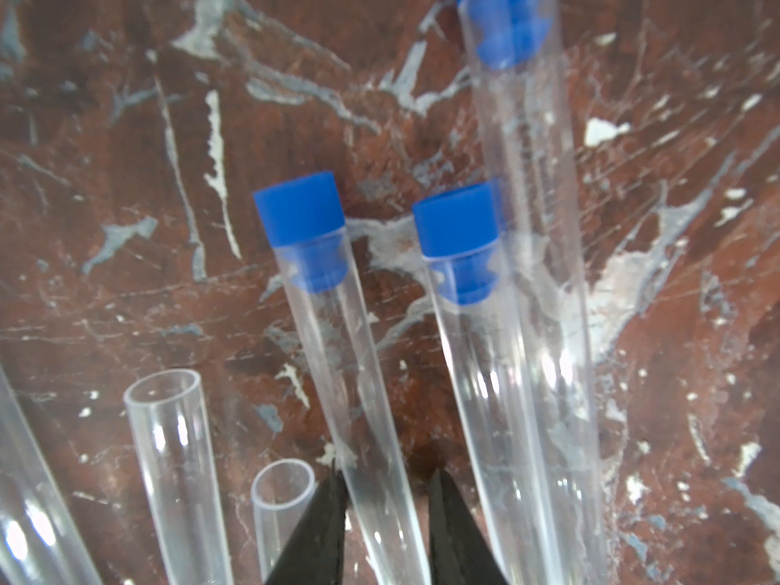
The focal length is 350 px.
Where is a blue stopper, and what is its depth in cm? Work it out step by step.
Pixel: (454, 216)
Endpoints: (425, 256), (497, 238)
Size in pixels = sqrt((497 - 425)^2 + (256 - 238)^2) = 74 px
Physical size ≈ 1.4 cm
Distance from the camera = focal length * physical size / size in pixels = 350 * 1.4 / 74 = 6.6 cm
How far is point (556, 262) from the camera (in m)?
0.077
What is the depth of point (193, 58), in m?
0.069
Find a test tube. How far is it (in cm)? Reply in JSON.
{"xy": [395, 557], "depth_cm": 10.0}
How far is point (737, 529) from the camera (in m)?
0.098
